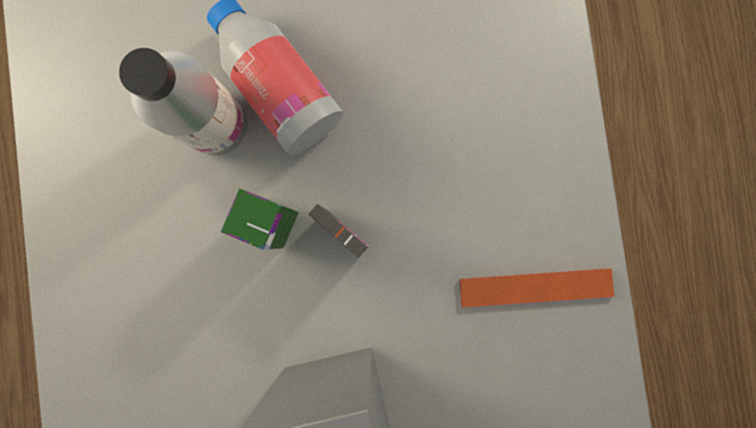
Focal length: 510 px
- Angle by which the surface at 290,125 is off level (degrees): 27°
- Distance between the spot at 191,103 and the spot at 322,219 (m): 0.121 metres
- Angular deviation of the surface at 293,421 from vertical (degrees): 0°
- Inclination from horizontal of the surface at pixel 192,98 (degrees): 61°
